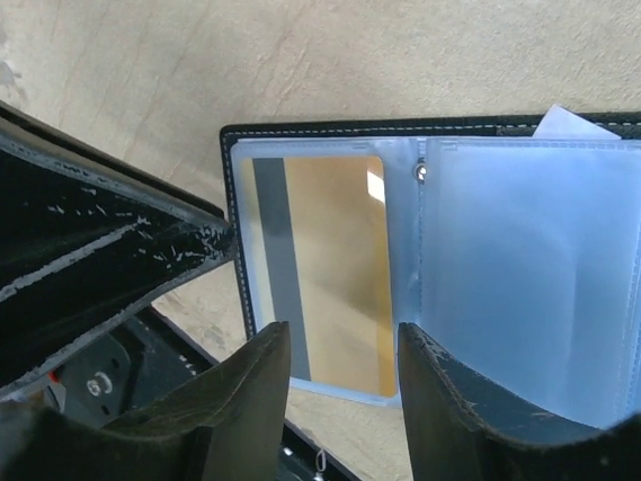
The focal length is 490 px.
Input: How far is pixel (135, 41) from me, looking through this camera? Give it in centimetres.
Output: 19.8
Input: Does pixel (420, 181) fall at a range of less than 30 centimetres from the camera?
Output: yes
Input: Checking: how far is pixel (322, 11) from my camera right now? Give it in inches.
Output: 6.0
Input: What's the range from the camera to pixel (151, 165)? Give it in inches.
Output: 8.5
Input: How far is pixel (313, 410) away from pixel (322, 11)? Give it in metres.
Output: 0.155
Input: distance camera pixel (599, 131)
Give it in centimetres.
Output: 11.7
